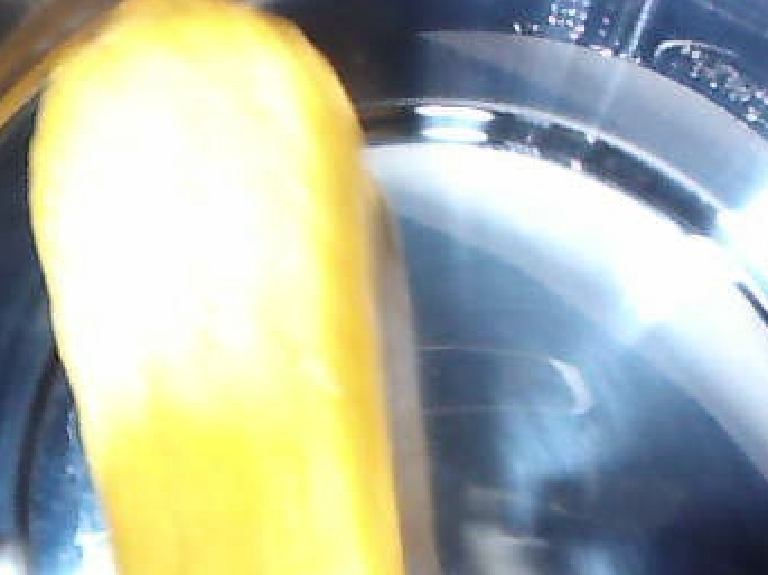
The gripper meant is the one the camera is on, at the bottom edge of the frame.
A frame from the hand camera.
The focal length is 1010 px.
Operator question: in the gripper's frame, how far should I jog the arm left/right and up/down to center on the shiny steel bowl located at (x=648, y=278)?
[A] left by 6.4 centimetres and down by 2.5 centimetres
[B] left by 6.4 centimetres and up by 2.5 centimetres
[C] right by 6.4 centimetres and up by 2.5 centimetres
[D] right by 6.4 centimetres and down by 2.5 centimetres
[C]
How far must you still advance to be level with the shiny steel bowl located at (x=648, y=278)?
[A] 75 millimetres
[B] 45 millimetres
[B]
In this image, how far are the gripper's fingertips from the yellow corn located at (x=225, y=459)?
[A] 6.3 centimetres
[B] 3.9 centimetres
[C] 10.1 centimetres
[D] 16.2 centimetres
[B]
